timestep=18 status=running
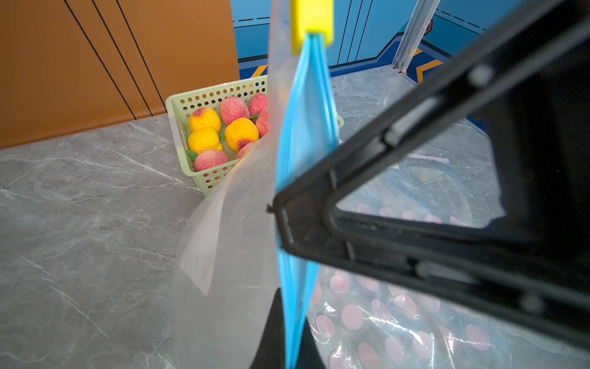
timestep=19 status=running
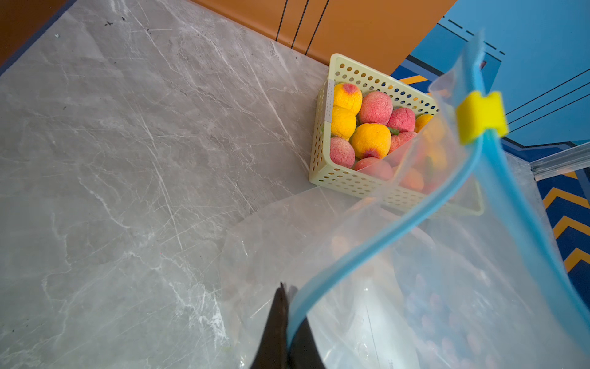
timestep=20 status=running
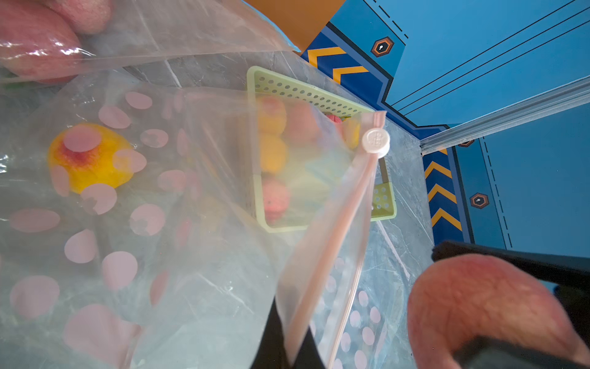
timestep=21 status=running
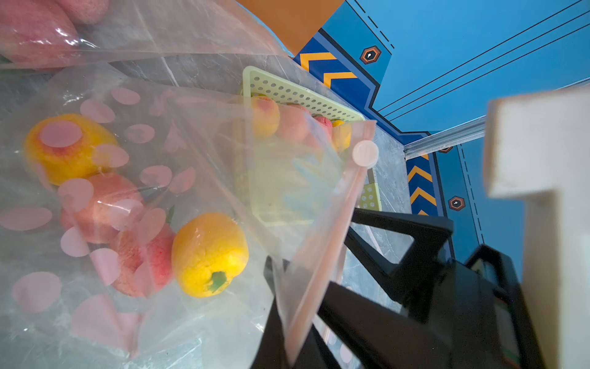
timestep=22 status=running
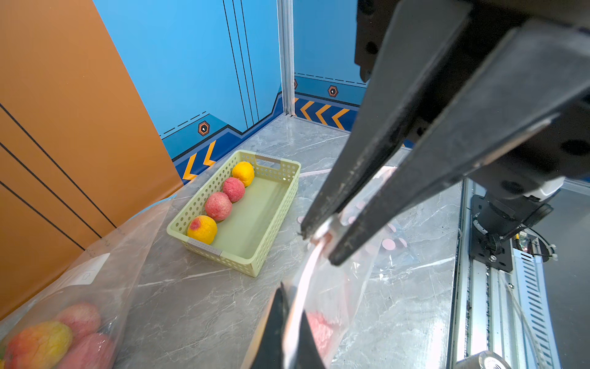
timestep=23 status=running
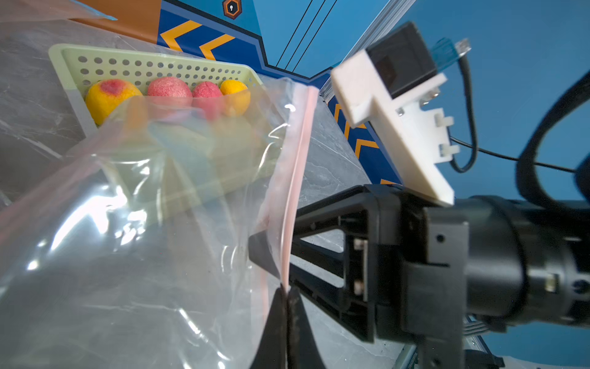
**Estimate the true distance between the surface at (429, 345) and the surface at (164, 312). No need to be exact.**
roughly 0.26 metres

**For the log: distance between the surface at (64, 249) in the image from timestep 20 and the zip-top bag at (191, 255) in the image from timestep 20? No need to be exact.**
roughly 0.12 metres

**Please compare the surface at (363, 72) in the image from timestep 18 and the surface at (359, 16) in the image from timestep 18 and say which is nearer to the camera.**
the surface at (359, 16) in the image from timestep 18

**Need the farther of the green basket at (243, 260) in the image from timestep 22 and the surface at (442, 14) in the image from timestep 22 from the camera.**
the green basket at (243, 260) in the image from timestep 22

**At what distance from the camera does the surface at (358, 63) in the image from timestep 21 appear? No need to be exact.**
roughly 0.52 metres

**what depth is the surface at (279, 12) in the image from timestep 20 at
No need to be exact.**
roughly 0.42 metres

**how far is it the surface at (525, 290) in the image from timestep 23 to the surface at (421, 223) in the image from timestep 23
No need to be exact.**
roughly 0.05 metres

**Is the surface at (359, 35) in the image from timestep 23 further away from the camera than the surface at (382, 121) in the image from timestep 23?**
yes

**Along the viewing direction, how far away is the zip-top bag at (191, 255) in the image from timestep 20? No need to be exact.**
roughly 0.26 metres

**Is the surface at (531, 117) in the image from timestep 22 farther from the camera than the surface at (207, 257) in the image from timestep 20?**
no

